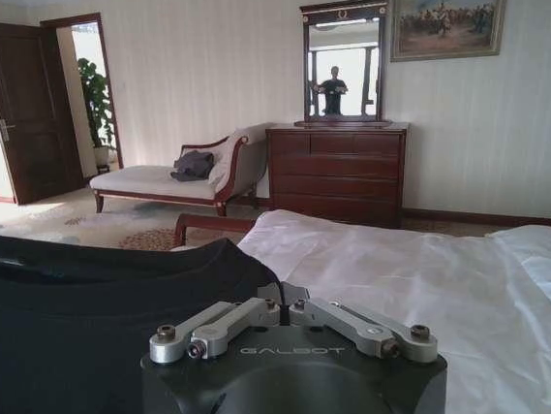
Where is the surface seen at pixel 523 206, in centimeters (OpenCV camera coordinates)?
(206.7, -0.8, 322.2)

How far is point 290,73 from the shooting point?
11.657 ft

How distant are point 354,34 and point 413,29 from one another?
468mm

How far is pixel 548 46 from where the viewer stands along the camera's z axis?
2845 mm

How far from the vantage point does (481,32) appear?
9.691 ft

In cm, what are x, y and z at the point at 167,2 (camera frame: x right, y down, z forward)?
(-109.3, -206.3, 375.7)

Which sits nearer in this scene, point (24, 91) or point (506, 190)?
point (506, 190)

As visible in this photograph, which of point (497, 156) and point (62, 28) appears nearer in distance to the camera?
point (497, 156)

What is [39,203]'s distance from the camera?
14.460 ft

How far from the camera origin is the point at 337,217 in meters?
3.300

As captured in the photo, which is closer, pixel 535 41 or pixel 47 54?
pixel 535 41

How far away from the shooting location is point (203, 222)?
196.2 centimetres

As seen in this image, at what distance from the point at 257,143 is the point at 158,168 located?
1.396 metres

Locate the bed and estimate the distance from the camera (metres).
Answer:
[420,272], 1.289 metres

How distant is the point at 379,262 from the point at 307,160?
1.990m

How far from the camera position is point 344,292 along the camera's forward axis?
117.1 centimetres

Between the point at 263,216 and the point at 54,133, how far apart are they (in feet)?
12.967

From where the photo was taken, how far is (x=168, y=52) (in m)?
3.914

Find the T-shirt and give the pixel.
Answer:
(82, 321)
